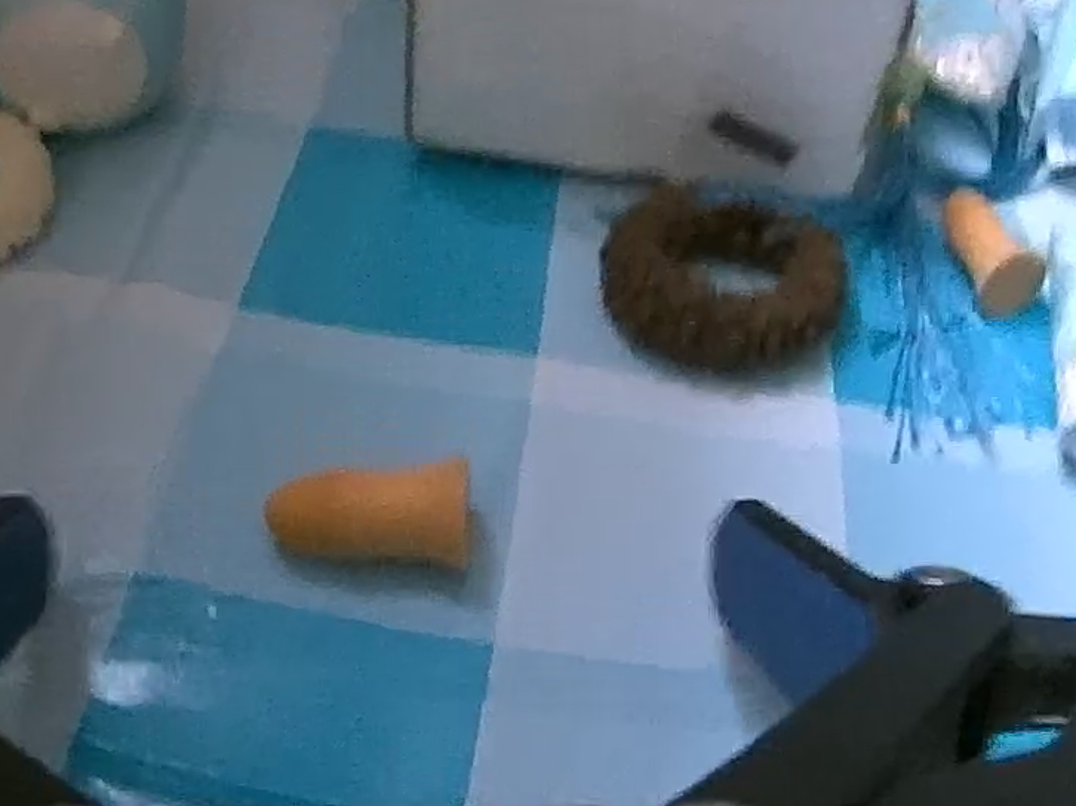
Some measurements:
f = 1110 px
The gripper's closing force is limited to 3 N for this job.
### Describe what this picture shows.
A gripper with blue-padded jaws is over a checked cloth, where two orange earplugs, a fuzzy brown ring, a pale flat-sided object and some blue strands can be seen.

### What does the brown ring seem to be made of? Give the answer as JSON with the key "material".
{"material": "fuzzy fabric or yarn"}

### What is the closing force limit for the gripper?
The closing force limit is 3 N.

### longest dimension the orange foam earplug at (x=371, y=514)
Best guess, 31 mm.

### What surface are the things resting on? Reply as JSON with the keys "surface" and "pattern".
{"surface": "tablecloth or similar covering", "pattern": "blue, teal and white checks"}

